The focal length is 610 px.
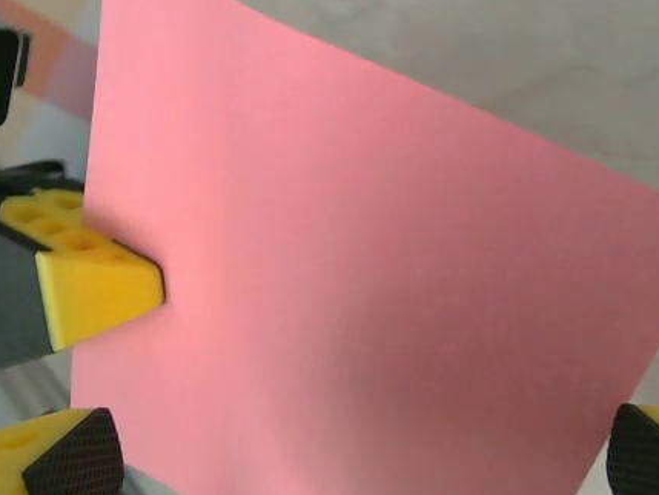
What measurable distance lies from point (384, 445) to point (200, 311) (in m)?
0.078

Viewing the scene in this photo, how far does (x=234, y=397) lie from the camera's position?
19.3cm

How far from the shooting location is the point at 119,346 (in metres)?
0.229

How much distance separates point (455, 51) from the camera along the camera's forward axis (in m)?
0.445

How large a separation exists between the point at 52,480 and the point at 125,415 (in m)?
0.169

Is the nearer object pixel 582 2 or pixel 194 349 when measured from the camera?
pixel 194 349

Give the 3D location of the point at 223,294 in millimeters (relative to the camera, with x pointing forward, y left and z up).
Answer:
(184, 32, -14)

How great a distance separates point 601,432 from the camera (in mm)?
119

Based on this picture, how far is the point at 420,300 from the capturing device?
0.449 feet

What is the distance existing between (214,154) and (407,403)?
0.087 m

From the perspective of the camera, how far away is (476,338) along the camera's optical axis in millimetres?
130

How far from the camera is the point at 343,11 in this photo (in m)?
0.535

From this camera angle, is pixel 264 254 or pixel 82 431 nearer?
pixel 82 431

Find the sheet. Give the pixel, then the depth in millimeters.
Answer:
[377,329], 145 millimeters

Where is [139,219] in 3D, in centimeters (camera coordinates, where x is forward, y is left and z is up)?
(20.6, 6.4, 1.0)

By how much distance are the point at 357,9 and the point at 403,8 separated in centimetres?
5.2

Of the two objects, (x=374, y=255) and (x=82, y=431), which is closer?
(x=82, y=431)

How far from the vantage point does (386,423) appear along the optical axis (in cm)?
15.0
